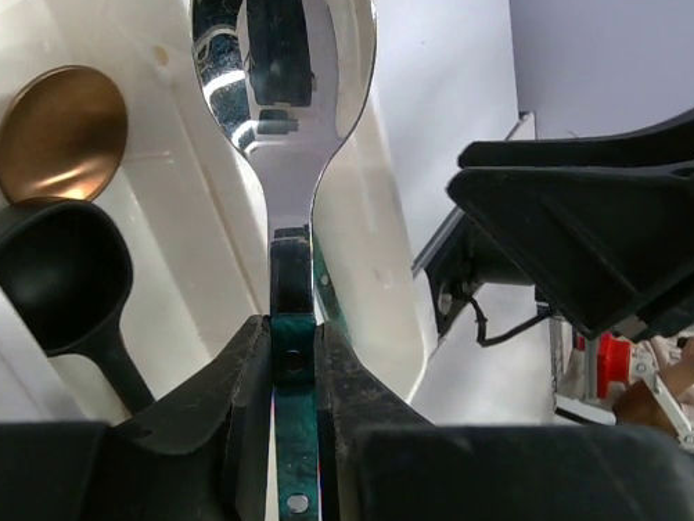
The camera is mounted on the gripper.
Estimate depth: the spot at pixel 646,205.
Close to 196 millimetres.
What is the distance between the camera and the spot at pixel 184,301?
Close to 233 millimetres.
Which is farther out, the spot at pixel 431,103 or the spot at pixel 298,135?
Looks like the spot at pixel 431,103.
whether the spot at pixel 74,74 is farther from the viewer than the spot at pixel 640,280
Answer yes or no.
no
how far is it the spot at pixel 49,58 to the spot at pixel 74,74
~29 millimetres
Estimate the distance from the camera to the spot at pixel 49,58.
It's roughly 177 millimetres from the lens.
